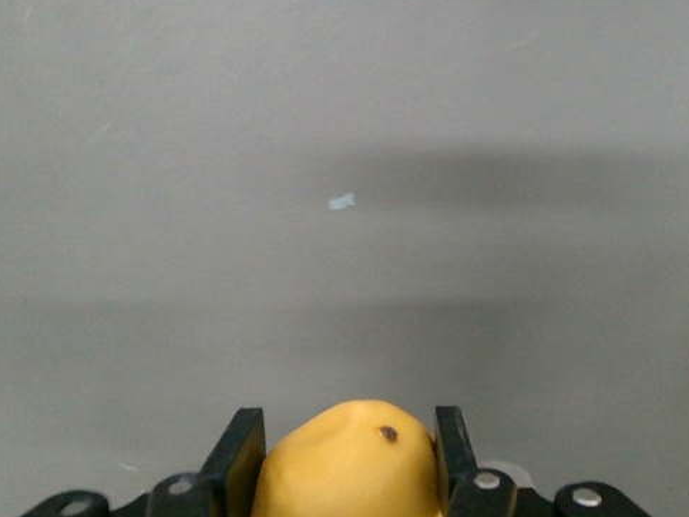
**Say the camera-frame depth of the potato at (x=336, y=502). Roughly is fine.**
It's roughly 5 inches from the lens.

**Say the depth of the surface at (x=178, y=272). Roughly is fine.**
It's roughly 12 inches from the lens.

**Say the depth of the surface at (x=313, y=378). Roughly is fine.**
It's roughly 13 inches from the lens.

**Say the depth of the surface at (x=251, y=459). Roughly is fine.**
It's roughly 6 inches from the lens.

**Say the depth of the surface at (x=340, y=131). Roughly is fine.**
It's roughly 11 inches from the lens.

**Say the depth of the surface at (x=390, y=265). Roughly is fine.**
It's roughly 12 inches from the lens.

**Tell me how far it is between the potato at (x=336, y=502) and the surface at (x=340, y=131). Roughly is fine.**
7 inches or so.

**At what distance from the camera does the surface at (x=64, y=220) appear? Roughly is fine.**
12 inches or so.

